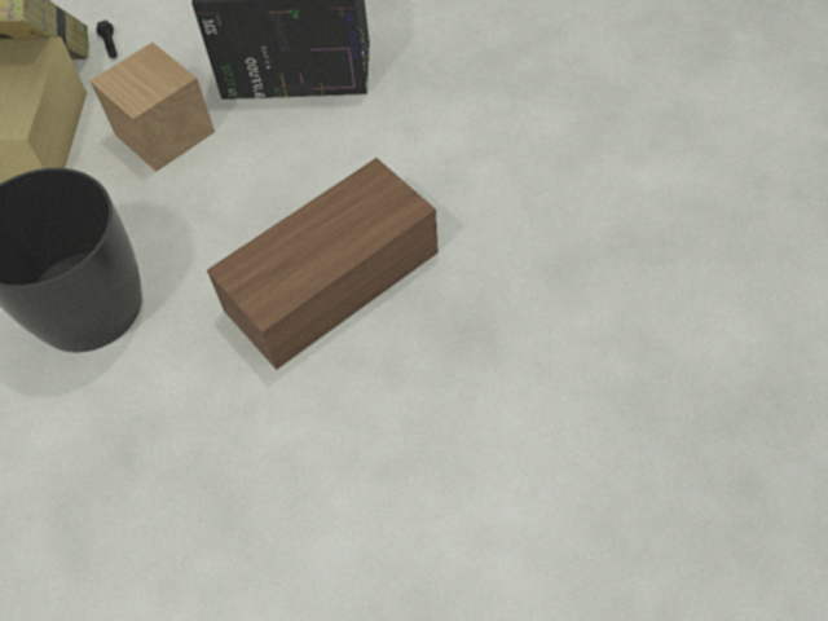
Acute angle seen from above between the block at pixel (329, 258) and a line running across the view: 40°
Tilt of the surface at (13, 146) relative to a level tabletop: 88°
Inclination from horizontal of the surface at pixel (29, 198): 89°
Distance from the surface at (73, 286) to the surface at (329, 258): 11.1 cm
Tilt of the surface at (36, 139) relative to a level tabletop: 90°
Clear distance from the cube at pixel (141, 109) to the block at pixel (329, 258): 10.1 cm
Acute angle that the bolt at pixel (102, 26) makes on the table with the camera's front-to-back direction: 17°
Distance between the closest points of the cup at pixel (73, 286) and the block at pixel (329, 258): 3.5 cm
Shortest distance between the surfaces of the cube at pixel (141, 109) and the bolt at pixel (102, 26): 5.0 cm
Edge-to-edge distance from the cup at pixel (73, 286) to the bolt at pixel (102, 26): 14.7 cm
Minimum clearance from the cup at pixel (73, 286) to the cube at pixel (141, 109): 5.6 cm
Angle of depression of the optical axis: 57°
